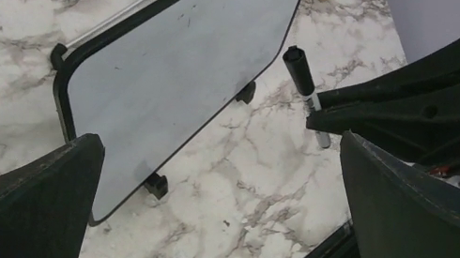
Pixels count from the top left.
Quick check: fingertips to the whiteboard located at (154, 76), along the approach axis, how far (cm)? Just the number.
10.1

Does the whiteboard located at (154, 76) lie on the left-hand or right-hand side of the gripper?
left

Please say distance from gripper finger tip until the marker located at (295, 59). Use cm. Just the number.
9.3

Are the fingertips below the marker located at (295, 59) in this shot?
yes

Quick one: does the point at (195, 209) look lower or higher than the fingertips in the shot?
lower

